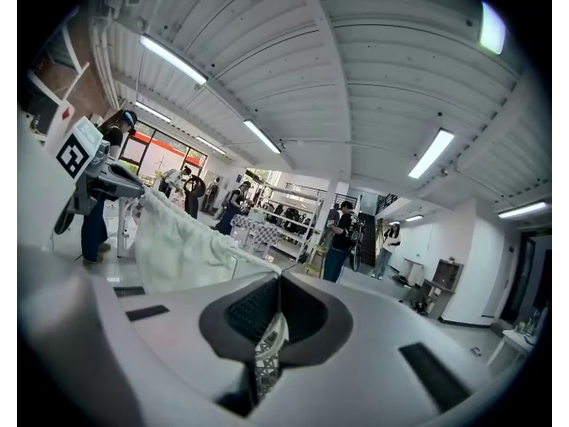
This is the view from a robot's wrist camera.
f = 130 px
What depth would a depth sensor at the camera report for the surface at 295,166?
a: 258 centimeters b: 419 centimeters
b
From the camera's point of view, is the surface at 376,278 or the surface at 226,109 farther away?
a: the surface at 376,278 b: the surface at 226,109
a
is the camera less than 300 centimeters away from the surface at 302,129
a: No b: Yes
b
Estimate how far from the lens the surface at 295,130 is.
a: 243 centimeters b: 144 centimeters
a
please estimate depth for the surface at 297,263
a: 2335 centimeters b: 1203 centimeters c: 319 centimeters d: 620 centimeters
c
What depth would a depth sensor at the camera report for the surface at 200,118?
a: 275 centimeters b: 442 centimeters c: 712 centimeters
a
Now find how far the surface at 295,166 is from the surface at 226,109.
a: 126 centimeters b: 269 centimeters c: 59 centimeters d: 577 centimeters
b
